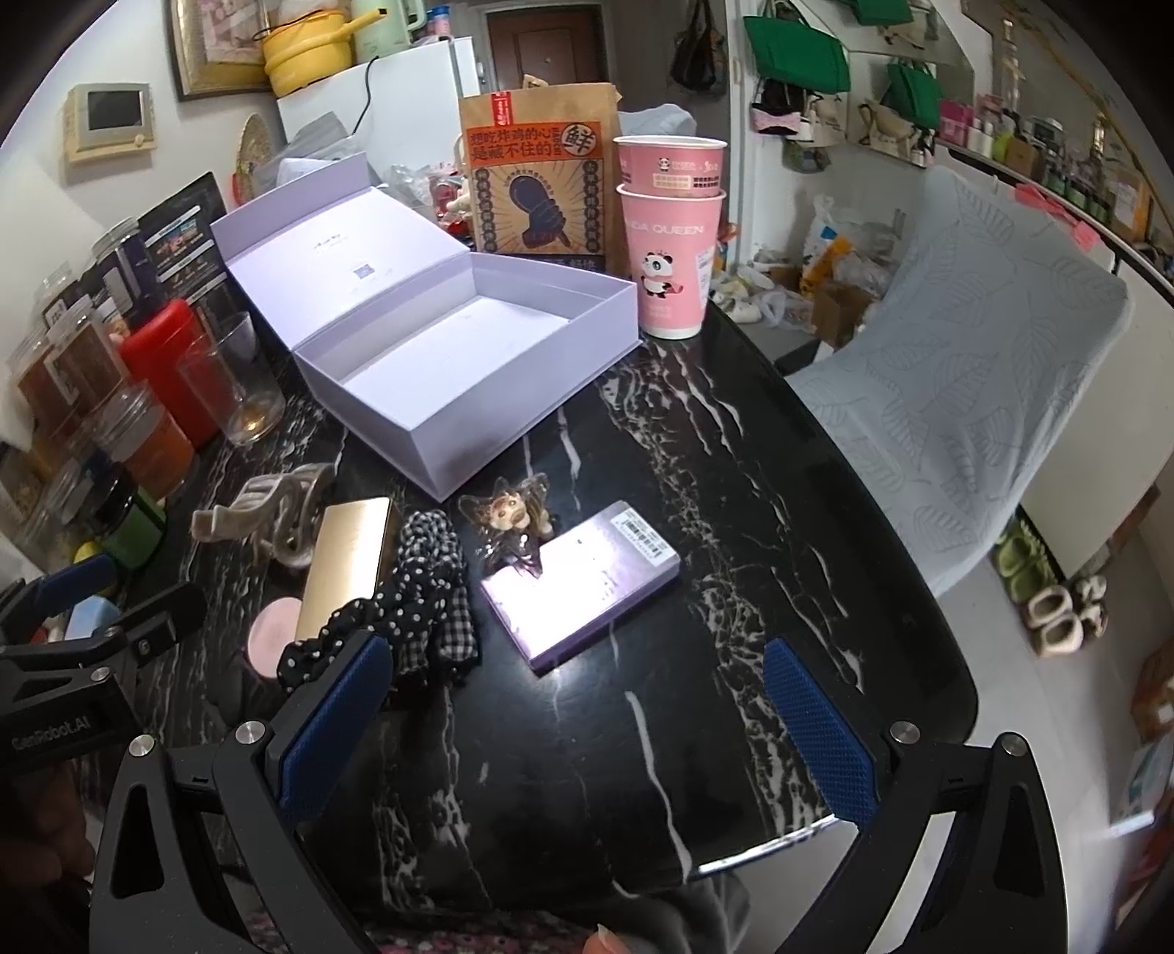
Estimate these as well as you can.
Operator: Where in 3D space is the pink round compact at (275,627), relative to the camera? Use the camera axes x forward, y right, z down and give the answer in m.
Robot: (0.202, -0.167, 0.070)
